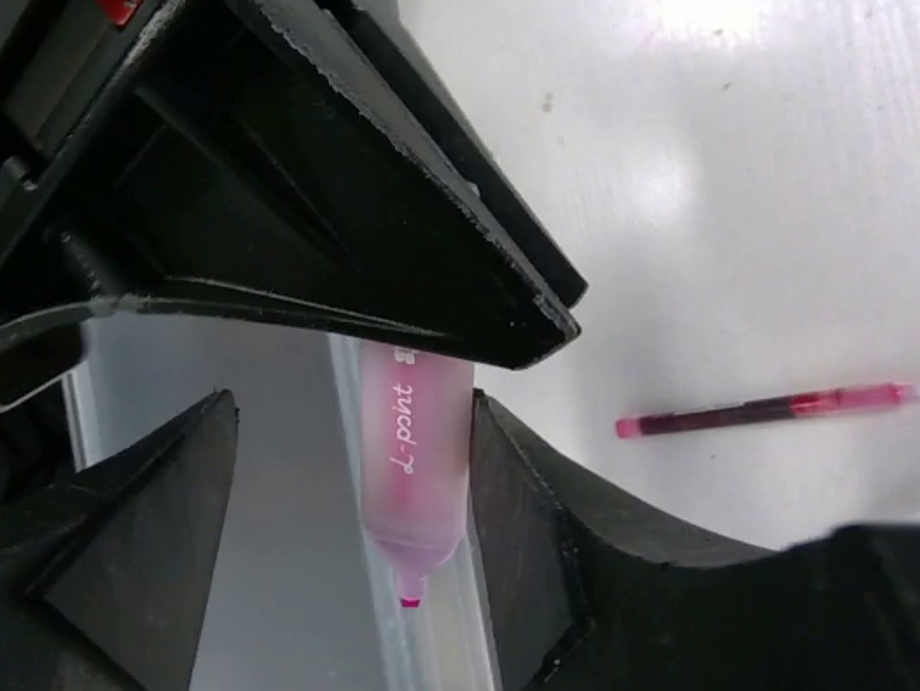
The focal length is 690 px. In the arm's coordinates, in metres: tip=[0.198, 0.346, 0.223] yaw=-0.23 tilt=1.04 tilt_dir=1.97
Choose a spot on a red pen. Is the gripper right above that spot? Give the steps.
Red pen: at (875, 397)
Going straight down, the gripper lands at: (706, 332)
Gap right in the picture ~ 0.063 m
Gap up in the picture ~ -0.019 m
Picture right, in the arm's axes = (cos(yaw), sin(yaw)) = (cos(-0.23), sin(-0.23)) = (0.974, -0.228)
Picture up, in the arm's axes = (-sin(yaw), cos(yaw)) = (0.228, 0.974)
Move = gap right * picture right + gap up * picture up = 0.063 * (0.974, -0.228) + (-0.019) * (0.228, 0.974) = (0.057, -0.033) m
Target = tip + move = (0.198, 0.346) + (0.057, -0.033) = (0.255, 0.313) m
Distance to move = sqrt(0.057**2 + (-0.033)**2) = 0.066 m
Lined up (within 0.02 m)? 0.066 >= 0.02, so no
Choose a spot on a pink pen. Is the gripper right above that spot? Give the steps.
Pink pen: at (417, 411)
Going straight down, the gripper lands at: (706, 332)
Gap right in the picture ~ 0.016 m (measured parallel to the ground, though from here the point appears left of the landing spot)
Gap up in the picture ~ 0.002 m
Picture right, in the arm's axes = (cos(yaw), sin(yaw)) = (cos(-0.23), sin(-0.23)) = (0.974, -0.228)
Picture up, in the arm's axes = (-sin(yaw), cos(yaw)) = (0.228, 0.974)
Move = gap right * picture right + gap up * picture up = 0.016 * (0.974, -0.228) + 0.002 * (0.228, 0.974) = (0.016, -0.002) m
Target = tip + move = (0.198, 0.346) + (0.016, -0.002) = (0.214, 0.344) m
Distance to move = sqrt(0.016**2 + (-0.002)**2) = 0.016 m
Lined up (within 0.02 m)? 0.016 < 0.02, so yes
